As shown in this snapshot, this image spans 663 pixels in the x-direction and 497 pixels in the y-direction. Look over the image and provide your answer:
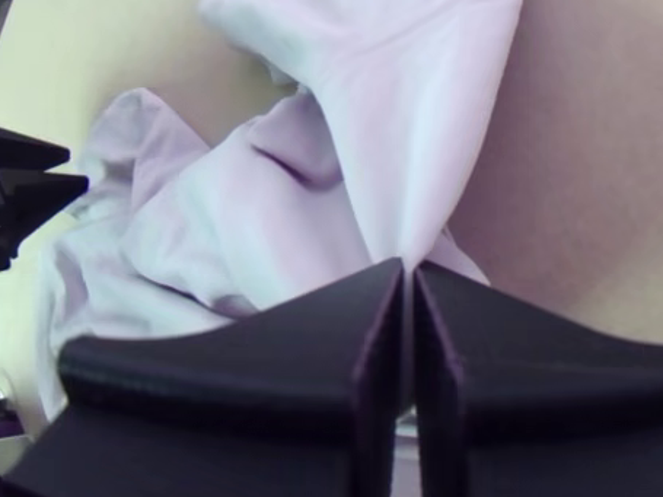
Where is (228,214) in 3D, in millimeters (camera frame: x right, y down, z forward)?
(-43, -13, 207)

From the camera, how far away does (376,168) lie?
170 millimetres

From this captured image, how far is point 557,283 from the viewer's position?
0.641 ft

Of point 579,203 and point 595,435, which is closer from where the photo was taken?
point 595,435

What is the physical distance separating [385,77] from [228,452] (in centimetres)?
16.7

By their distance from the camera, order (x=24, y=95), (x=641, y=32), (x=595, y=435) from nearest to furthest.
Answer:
(x=595, y=435) < (x=641, y=32) < (x=24, y=95)

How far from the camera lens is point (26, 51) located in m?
0.45

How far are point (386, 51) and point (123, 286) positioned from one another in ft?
0.63

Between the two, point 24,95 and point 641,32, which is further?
point 24,95

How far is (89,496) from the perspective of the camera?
0.117ft

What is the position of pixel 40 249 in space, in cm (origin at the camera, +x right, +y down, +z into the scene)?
(-27.2, 1.6, 41.2)

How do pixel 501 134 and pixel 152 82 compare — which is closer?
pixel 501 134

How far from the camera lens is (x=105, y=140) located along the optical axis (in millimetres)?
288

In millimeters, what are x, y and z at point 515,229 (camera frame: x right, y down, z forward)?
(78, -7, 204)

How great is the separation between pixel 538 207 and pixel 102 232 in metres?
0.25

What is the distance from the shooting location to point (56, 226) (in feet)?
1.29

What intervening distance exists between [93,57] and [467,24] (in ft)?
1.07

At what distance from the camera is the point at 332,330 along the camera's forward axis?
6.5 centimetres

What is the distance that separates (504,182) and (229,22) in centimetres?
15.1

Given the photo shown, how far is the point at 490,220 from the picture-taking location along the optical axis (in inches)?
8.25

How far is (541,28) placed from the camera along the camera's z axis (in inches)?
7.56

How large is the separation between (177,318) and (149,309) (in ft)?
0.07

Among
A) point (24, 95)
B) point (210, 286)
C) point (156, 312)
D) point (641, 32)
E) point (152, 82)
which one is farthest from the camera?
point (24, 95)
